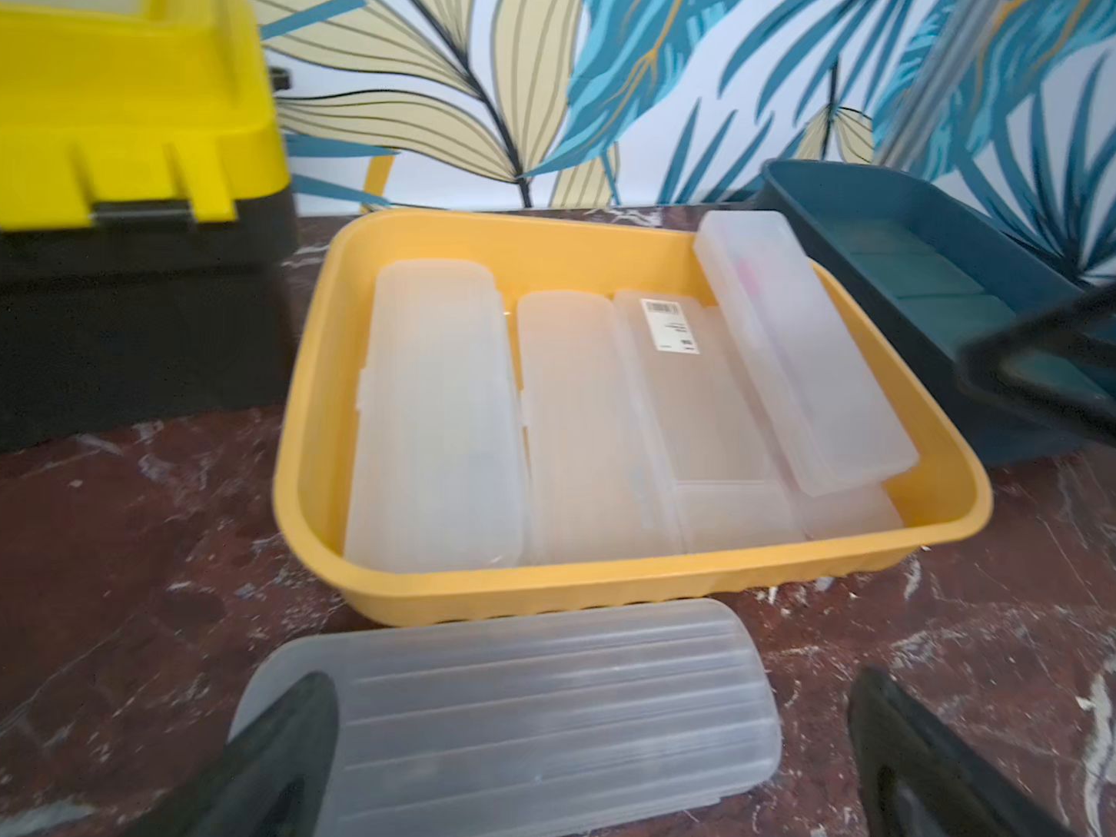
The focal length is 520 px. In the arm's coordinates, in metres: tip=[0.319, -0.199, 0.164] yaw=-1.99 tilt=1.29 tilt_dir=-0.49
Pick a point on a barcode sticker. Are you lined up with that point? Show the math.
Barcode sticker: pixel (665, 313)
Going straight down, the gripper lands at: (503, 831)
Gap right in the picture ~ 0.083 m
Gap up in the picture ~ 0.288 m
Picture right, in the arm's axes = (cos(yaw), sin(yaw)) = (cos(-1.99), sin(-1.99)) = (-0.407, -0.913)
Picture up, in the arm's axes = (-sin(yaw), cos(yaw)) = (0.913, -0.407)
Move = gap right * picture right + gap up * picture up = 0.083 * (-0.407, -0.913) + 0.288 * (0.913, -0.407) = (0.229, -0.193) m
Target = tip + move = (0.319, -0.199) + (0.229, -0.193) = (0.548, -0.392) m
Length of the move = sqrt(0.229**2 + (-0.193)**2) = 0.299 m
Lined up (within 0.02 m)? 0.299 >= 0.02, so no
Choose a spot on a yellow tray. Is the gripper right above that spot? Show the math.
Yellow tray: pixel (538, 253)
Going straight down, the gripper lands at: (503, 831)
Gap right in the picture ~ -0.017 m (as if seen from straight overhead; perspective puts the point's pixel right of the landing spot)
Gap up in the picture ~ 0.299 m
Picture right, in the arm's axes = (cos(yaw), sin(yaw)) = (cos(-1.99), sin(-1.99)) = (-0.407, -0.913)
Picture up, in the arm's axes = (-sin(yaw), cos(yaw)) = (0.913, -0.407)
Move = gap right * picture right + gap up * picture up = -0.017 * (-0.407, -0.913) + 0.299 * (0.913, -0.407) = (0.280, -0.106) m
Target = tip + move = (0.319, -0.199) + (0.280, -0.106) = (0.599, -0.305) m
Length of the move = sqrt(0.280**2 + (-0.106)**2) = 0.299 m
Lined up (within 0.02 m)? 0.299 >= 0.02, so no
